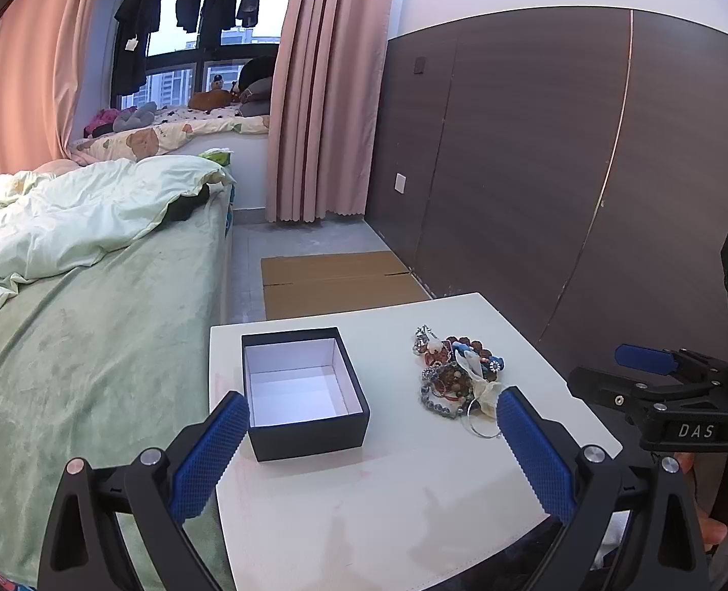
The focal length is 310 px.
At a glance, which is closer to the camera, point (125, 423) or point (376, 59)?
point (125, 423)

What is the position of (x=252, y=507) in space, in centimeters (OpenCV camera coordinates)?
(-9.9, 18.3, 21.3)

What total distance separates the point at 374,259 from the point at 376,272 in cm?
11.9

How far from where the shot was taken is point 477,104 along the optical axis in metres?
0.91

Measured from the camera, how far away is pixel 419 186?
1.35 meters

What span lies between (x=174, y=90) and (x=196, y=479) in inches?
115.16

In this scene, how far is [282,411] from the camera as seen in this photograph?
30.6 centimetres

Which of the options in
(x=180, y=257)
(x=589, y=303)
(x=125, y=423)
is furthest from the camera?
(x=589, y=303)

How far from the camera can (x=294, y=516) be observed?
214 mm

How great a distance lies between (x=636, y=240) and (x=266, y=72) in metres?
2.05

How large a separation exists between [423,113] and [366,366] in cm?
127.5

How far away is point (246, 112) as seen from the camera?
4.992ft

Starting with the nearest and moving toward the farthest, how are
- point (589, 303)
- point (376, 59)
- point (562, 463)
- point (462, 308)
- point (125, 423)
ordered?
point (562, 463)
point (125, 423)
point (462, 308)
point (589, 303)
point (376, 59)

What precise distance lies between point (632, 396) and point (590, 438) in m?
0.28

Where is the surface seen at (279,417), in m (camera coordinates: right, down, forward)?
(-0.088, 0.125, 0.299)

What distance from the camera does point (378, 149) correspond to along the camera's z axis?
1.71 metres

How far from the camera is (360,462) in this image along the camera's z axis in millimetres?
269

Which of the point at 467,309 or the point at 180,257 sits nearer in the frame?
the point at 467,309

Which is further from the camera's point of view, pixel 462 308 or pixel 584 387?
pixel 462 308

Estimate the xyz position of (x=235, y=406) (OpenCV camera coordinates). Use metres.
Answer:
(-0.044, 0.038, 0.096)

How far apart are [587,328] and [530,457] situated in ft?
2.51

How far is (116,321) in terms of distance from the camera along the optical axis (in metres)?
0.37

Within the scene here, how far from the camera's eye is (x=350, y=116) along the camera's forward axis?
1.53 m
